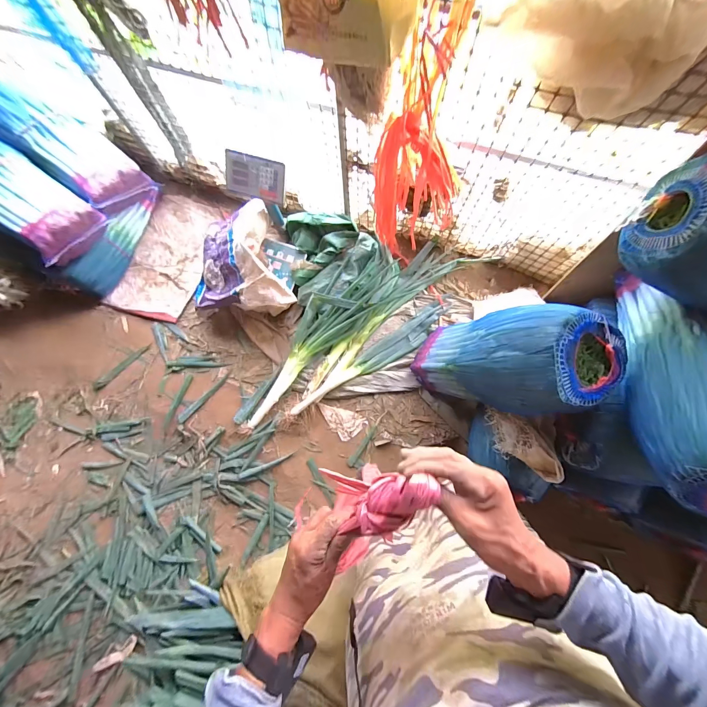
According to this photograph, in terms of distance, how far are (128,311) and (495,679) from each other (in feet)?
5.324

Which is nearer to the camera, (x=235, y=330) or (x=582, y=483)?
(x=582, y=483)

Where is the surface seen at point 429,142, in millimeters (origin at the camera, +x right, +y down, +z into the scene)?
(195, -539, 791)

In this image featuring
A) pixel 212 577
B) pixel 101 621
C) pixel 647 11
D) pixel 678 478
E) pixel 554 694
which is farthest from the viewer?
pixel 101 621

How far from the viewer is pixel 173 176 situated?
4.696ft

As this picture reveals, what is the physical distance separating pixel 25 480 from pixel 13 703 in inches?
30.38

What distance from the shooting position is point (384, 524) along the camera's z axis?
1.121ft

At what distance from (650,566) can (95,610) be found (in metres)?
1.966

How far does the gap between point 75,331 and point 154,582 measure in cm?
108.7

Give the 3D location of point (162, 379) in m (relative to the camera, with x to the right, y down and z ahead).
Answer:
(-0.817, 0.112, 1.321)

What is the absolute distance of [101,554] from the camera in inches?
47.49

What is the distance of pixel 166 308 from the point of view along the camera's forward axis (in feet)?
4.581

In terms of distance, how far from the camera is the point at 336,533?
391 millimetres

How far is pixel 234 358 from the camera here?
1.345 m

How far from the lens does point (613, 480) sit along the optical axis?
0.997 m

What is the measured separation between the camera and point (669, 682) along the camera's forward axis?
0.870 feet

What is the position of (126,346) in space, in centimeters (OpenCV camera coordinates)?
(-99.7, -3.2, 136.0)

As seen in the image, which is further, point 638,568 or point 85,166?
point 85,166

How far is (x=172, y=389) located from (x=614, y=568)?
5.937 feet

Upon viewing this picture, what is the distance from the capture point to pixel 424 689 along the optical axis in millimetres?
345

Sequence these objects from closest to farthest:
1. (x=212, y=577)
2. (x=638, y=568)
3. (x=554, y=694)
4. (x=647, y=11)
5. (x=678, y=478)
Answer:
(x=554, y=694)
(x=647, y=11)
(x=678, y=478)
(x=212, y=577)
(x=638, y=568)

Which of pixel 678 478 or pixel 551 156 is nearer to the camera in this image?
pixel 678 478

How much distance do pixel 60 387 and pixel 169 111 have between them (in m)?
1.208
